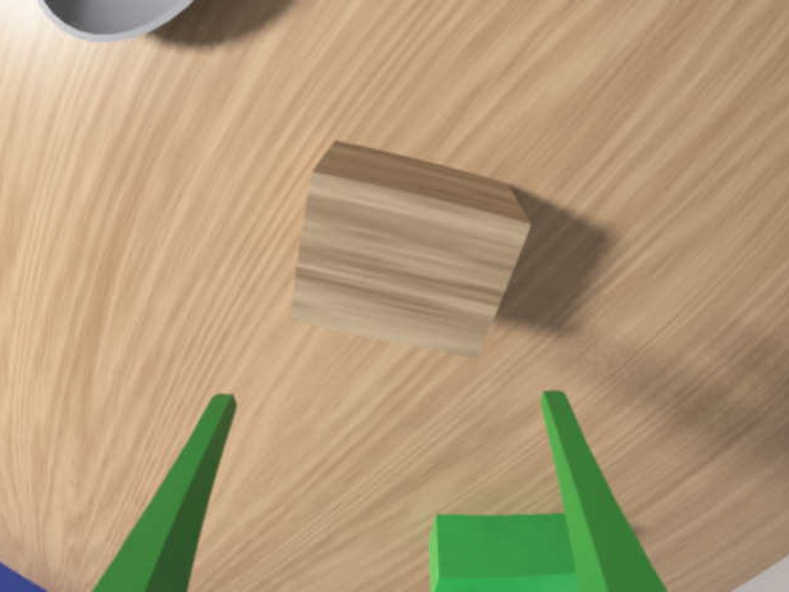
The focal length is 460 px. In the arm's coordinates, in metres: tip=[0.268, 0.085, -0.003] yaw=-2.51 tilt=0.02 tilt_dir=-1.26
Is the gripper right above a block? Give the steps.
Block: at (404, 249)
Where the gripper would land: (392, 288)
Gap right in the image ~ 0.005 m
Gap up in the image ~ 0.014 m
Image right, in the arm's axes = (cos(yaw), sin(yaw)) = (cos(-2.51), sin(-2.51)) = (-0.807, -0.590)
Image up, in the arm's axes = (-sin(yaw), cos(yaw)) = (0.590, -0.807)
Move = gap right * image right + gap up * image up = 0.005 * (-0.807, -0.590) + 0.014 * (0.590, -0.807) = (0.004, -0.014) m
Target = tip + move = (0.268, 0.085) + (0.004, -0.014) = (0.272, 0.071) m
Distance to move = sqrt(0.004**2 + (-0.014)**2) = 0.015 m
Lined up (within 0.02 m)? 0.015 < 0.02, so yes
